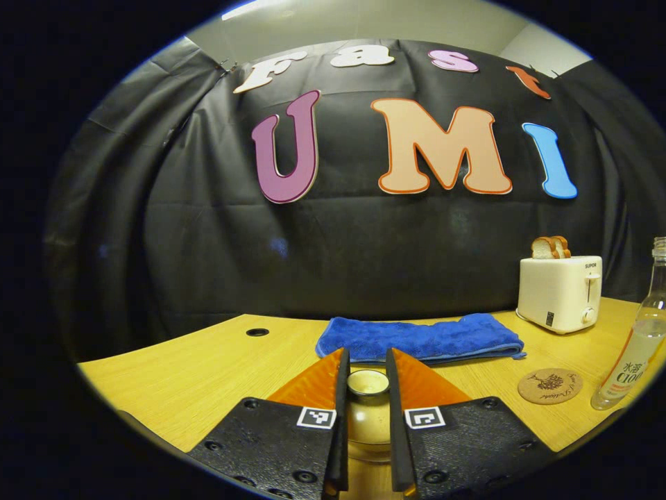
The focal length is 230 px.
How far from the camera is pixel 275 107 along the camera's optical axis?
1.856 ft

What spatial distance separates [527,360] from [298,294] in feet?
1.703

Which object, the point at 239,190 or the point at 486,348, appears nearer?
the point at 486,348

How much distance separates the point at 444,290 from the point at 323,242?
317 millimetres

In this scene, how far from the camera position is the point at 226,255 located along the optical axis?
0.596 meters

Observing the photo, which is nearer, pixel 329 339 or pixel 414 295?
pixel 329 339

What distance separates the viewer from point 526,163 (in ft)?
1.247

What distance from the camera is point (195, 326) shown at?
0.553 m

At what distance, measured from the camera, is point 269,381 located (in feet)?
0.800

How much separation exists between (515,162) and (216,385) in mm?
806

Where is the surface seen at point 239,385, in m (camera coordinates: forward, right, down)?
(0.225, -0.133, 0.198)

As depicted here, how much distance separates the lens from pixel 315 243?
0.538m

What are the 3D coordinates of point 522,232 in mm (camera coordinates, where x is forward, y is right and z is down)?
(399, 462, -53)

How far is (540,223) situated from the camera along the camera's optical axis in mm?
377

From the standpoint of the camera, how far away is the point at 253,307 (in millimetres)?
591

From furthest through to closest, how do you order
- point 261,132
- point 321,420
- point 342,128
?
point 261,132
point 342,128
point 321,420

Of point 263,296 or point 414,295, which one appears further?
point 263,296

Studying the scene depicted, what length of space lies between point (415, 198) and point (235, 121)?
0.671 m

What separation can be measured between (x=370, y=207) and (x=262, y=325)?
0.420 meters

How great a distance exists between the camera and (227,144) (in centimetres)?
59.9

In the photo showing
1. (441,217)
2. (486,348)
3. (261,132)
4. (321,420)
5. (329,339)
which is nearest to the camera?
(321,420)

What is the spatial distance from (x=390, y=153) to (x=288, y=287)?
17.81 inches

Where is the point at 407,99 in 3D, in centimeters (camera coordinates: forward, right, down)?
(44.3, 17.6, -46.3)
